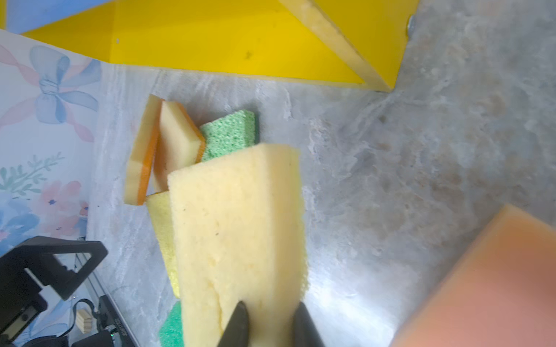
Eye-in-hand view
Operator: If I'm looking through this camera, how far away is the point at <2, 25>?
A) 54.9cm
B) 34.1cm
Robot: B) 34.1cm
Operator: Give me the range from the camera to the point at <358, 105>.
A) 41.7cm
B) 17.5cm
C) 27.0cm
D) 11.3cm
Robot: B) 17.5cm
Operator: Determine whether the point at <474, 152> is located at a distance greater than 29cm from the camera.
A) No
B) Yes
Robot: A) No
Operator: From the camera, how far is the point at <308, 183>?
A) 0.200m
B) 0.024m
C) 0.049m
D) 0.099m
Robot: A) 0.200m
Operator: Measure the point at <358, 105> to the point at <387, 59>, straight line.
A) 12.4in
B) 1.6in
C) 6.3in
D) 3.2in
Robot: B) 1.6in
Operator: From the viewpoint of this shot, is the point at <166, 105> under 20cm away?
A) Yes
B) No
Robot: B) No
